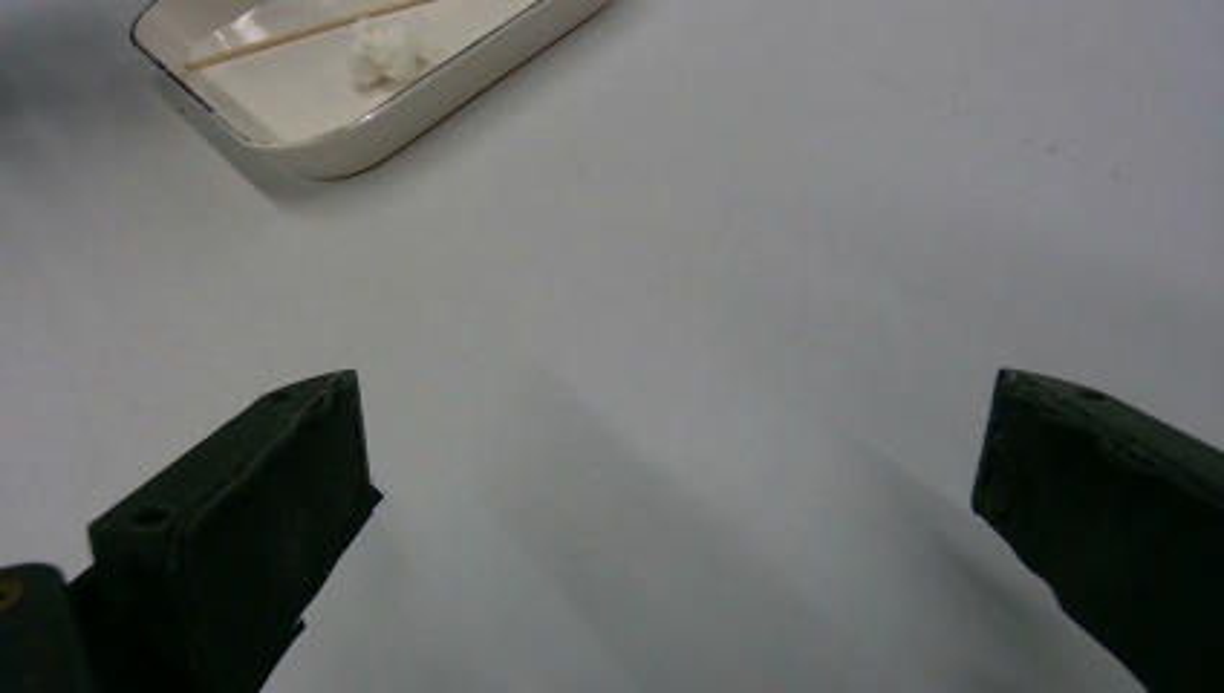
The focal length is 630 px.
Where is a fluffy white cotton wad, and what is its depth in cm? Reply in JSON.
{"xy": [385, 59], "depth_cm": 20.0}
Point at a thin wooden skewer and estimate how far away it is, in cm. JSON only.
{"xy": [223, 56], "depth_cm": 24.4}
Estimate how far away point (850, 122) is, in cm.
16.7
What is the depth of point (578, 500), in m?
0.12
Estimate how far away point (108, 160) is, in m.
0.22
